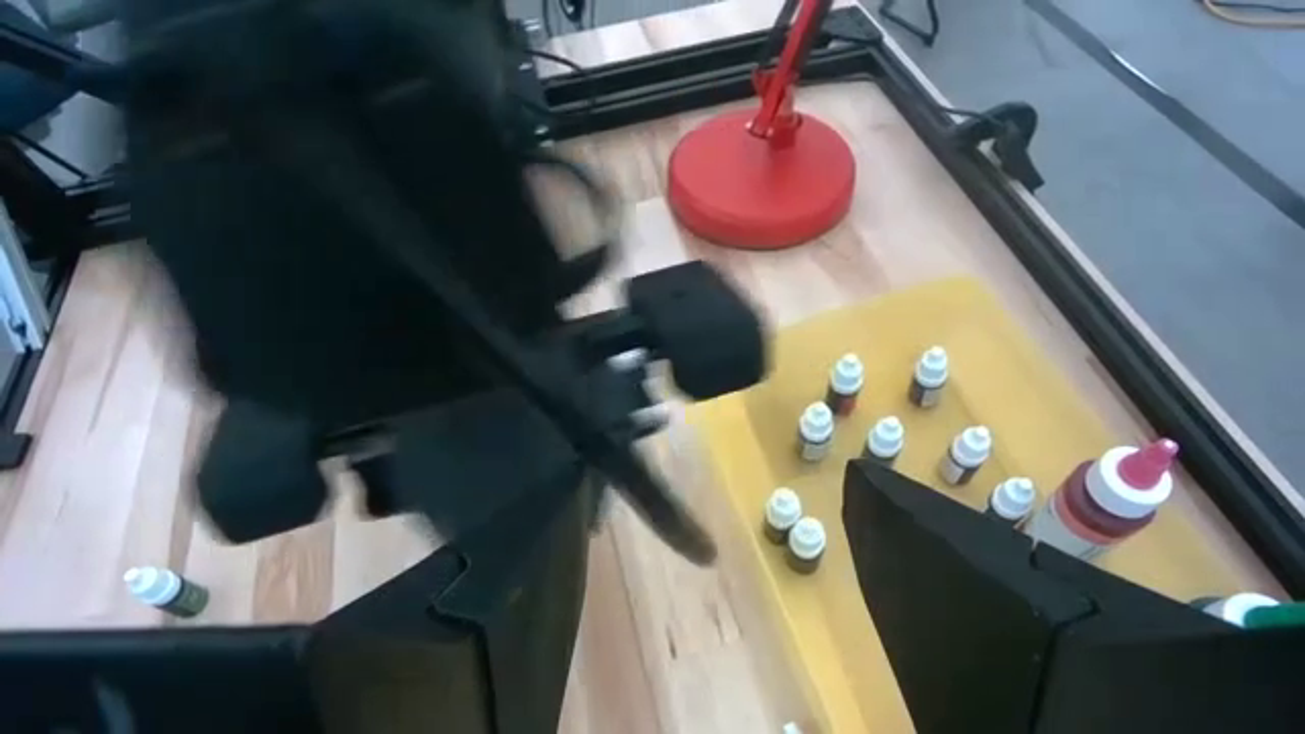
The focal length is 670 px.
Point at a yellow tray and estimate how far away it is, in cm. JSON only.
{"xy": [1008, 394], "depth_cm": 41.1}
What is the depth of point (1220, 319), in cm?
144.4
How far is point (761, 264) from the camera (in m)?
0.491
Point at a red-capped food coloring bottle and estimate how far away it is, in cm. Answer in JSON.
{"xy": [1104, 506], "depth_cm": 28.5}
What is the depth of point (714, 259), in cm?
49.6
